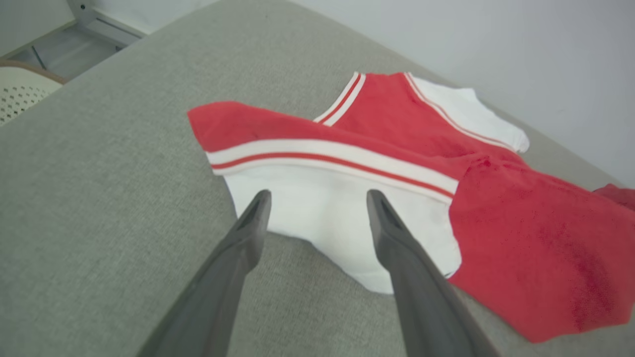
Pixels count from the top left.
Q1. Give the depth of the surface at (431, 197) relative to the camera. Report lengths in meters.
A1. 0.157 m

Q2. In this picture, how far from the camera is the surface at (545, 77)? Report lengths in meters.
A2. 0.392 m

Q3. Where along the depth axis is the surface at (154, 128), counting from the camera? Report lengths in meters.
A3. 0.181 m

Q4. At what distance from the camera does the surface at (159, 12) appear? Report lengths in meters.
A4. 0.565 m

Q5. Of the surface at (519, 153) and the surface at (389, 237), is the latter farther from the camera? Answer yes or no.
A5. no

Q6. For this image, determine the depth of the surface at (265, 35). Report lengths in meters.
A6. 0.278 m

